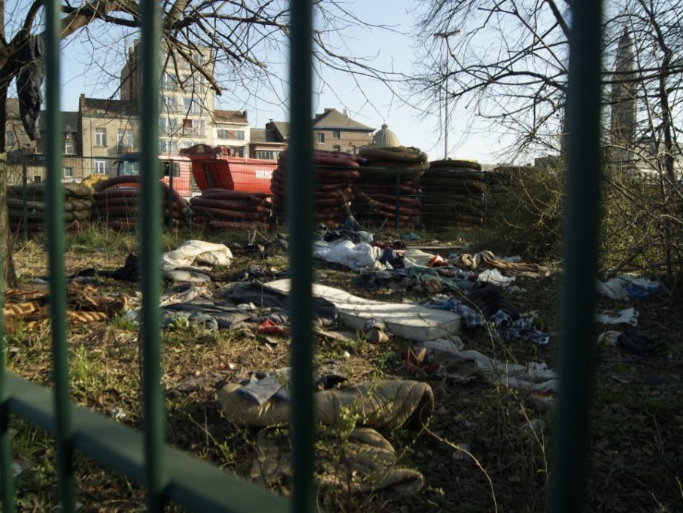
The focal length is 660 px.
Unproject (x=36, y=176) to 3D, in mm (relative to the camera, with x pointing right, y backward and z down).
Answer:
(-6694, -14492, -1750)

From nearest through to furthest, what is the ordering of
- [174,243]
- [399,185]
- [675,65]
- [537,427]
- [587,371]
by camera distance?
[587,371] < [537,427] < [675,65] < [174,243] < [399,185]

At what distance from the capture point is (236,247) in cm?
1125

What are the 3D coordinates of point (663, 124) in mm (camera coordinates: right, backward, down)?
(2743, -5609, -1123)

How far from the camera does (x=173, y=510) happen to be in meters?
2.50

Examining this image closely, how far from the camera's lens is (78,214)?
1296cm

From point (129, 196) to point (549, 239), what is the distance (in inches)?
331

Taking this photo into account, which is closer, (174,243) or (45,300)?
(45,300)

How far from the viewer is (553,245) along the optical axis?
1084 cm

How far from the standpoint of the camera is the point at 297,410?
1.94 ft

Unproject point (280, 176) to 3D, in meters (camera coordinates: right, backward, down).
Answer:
(-1.27, -13.80, -1.67)

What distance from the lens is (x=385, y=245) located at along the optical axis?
11.6 metres

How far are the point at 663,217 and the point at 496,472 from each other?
3.56 m

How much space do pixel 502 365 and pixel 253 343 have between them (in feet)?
6.18

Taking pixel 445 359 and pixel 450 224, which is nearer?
pixel 445 359

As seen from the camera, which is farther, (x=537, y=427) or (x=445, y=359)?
(x=445, y=359)

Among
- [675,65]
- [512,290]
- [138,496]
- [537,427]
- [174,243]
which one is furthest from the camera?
[174,243]

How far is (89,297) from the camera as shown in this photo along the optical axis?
5.79 meters

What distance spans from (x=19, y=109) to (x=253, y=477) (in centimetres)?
625

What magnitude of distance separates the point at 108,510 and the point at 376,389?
1412 mm

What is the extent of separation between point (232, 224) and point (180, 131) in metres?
6.19

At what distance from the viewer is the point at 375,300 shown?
300 inches

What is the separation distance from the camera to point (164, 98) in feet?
20.0
